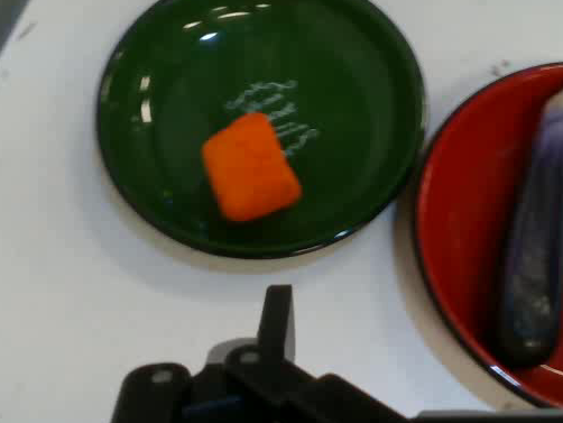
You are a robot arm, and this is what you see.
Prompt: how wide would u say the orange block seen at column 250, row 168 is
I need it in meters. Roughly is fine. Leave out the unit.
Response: 0.05

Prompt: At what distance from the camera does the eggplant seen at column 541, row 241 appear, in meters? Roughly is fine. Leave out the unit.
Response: 0.43

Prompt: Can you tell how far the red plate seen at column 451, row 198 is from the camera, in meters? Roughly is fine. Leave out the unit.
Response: 0.46

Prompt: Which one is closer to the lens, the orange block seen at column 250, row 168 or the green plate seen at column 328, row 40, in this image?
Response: orange block

